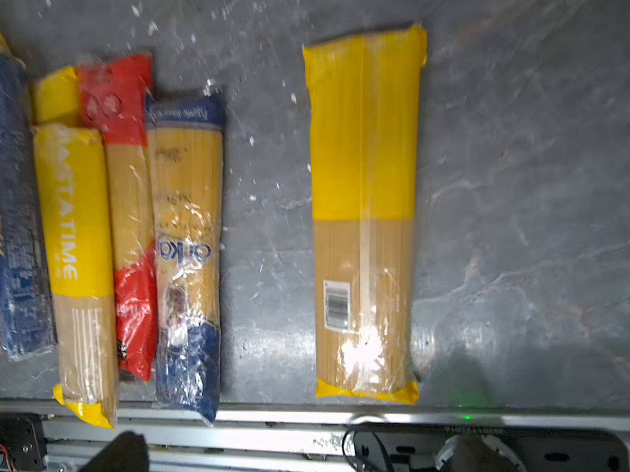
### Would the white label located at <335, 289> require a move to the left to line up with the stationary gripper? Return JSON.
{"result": true}

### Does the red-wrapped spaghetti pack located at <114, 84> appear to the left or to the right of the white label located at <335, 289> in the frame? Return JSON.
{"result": "left"}

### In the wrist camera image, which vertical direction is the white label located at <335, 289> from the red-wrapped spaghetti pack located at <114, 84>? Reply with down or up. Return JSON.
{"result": "down"}

